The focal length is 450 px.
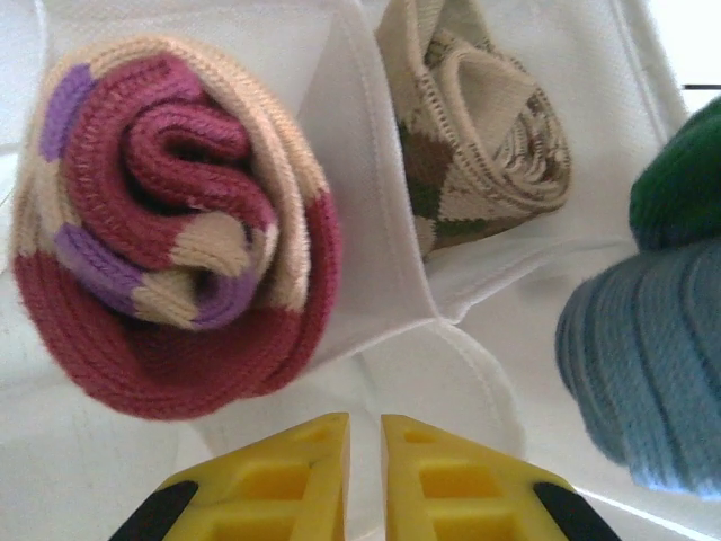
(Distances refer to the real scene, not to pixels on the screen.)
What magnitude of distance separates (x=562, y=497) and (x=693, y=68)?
0.37 metres

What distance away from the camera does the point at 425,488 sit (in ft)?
0.23

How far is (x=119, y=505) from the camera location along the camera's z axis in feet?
0.48

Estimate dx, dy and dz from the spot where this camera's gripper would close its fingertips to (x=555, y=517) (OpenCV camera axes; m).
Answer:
(0.024, -0.003, -0.038)

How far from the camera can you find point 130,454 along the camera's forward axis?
14.9cm

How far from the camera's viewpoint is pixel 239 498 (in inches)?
2.47

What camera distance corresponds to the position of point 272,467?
0.234 feet

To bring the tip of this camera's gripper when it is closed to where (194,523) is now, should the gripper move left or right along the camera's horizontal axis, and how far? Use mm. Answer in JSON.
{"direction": "left", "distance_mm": 22}

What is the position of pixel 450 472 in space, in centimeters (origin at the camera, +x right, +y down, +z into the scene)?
(1.5, 3.2, 7.2)

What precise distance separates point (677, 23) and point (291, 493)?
0.40 m

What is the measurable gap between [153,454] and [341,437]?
105mm

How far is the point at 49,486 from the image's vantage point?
0.14 metres

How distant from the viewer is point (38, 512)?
5.44 inches

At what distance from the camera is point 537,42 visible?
255mm

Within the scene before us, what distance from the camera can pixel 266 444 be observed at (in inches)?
2.97

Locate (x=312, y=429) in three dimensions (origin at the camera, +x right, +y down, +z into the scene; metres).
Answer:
(-0.008, 0.029, 0.082)

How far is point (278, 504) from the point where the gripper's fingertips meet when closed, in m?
0.04

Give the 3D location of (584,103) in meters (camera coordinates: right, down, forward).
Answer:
(0.131, -0.098, 0.256)

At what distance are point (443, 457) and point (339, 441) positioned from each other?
1.8 cm

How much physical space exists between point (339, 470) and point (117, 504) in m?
0.12
